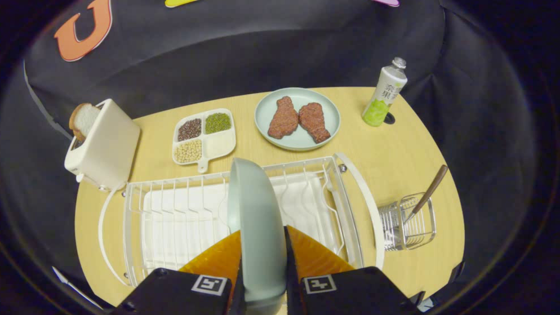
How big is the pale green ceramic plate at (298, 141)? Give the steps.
Physical span ≈ 21.2 cm
Edge pixels: (254, 119), (340, 119)
Span in pixels = 340 − 254 = 86 px
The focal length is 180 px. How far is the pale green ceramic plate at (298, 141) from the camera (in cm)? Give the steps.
Depth = focal length × physical span / span in pixels = 180 × 21.2 / 86 = 44.4 cm
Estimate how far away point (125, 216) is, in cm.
24.9
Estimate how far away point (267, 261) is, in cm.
8.3
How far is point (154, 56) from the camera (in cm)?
38.2
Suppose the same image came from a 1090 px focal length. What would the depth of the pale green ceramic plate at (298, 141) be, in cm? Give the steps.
Depth = focal length × physical span / span in pixels = 1090 × 21.2 / 86 = 268.7 cm
